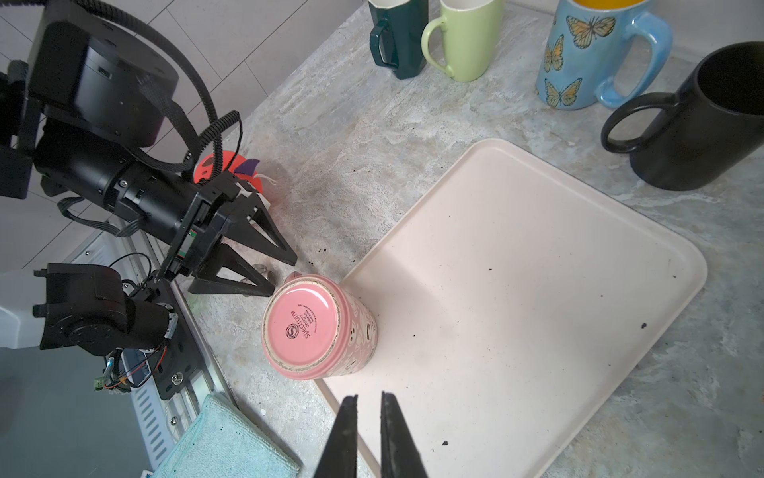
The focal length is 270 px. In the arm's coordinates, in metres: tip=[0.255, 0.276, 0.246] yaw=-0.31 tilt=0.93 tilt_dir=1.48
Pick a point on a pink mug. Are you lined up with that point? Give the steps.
Pink mug: at (319, 327)
Going straight down, the gripper lands at: (421, 396)
Offset right in the image ≈ -0.072 m
Offset up in the image ≈ 0.052 m
Image right, in the arm's axes = (cos(yaw), sin(yaw)) = (cos(-0.31), sin(-0.31)) = (0.952, -0.305)
Image up, in the arm's axes = (-sin(yaw), cos(yaw)) = (0.305, 0.952)
Move = offset right · image right + offset up · image up = -0.072 · (0.952, -0.305) + 0.052 · (0.305, 0.952) = (-0.053, 0.071) m
Goal = tip + move = (0.255, 0.276) + (-0.053, 0.071) = (0.202, 0.347) m
Distance to move = √((-0.053)² + 0.071²) = 0.089 m
Lined up (within 0.02 m)? 0.089 ≥ 0.02, so no
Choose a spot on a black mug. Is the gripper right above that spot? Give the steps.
Black mug: at (685, 153)
Going straight down, the gripper lands at: (421, 396)
Offset right in the image ≈ 0.277 m
Offset up in the image ≈ 0.202 m
Image right, in the arm's axes = (cos(yaw), sin(yaw)) = (cos(-0.31), sin(-0.31)) = (0.952, -0.305)
Image up, in the arm's axes = (-sin(yaw), cos(yaw)) = (0.305, 0.952)
Move = offset right · image right + offset up · image up = 0.277 · (0.952, -0.305) + 0.202 · (0.305, 0.952) = (0.325, 0.108) m
Goal = tip + move = (0.255, 0.276) + (0.325, 0.108) = (0.580, 0.384) m
Distance to move = √(0.325² + 0.108²) = 0.342 m
Lined up (within 0.02 m)? 0.342 ≥ 0.02, so no
